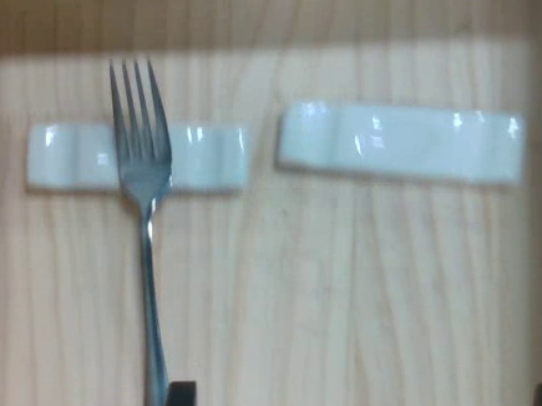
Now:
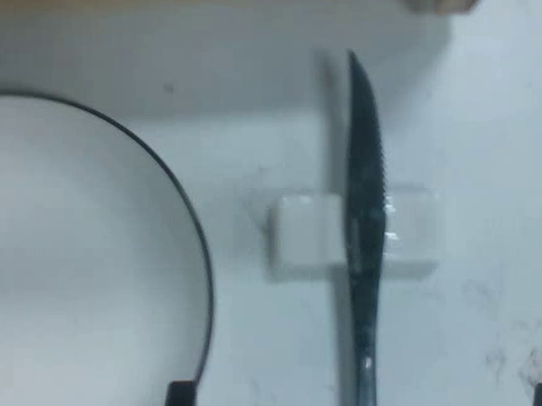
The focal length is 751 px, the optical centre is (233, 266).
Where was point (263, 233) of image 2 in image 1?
out of view
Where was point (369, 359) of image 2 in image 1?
out of view
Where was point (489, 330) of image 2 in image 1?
out of view
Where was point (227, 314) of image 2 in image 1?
out of view
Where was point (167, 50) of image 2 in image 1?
out of view
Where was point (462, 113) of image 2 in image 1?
out of view
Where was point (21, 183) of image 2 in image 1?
out of view
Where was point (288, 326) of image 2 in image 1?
out of view
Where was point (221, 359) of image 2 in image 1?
out of view
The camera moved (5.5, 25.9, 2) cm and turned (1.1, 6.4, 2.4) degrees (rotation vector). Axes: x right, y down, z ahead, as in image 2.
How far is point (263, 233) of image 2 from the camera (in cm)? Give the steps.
Same point in image 1: out of view, so can't triangulate
Depth ≈ 32.9 cm
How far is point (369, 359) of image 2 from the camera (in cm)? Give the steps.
Same point in image 1: out of view, so can't triangulate
Depth ≈ 32.0 cm
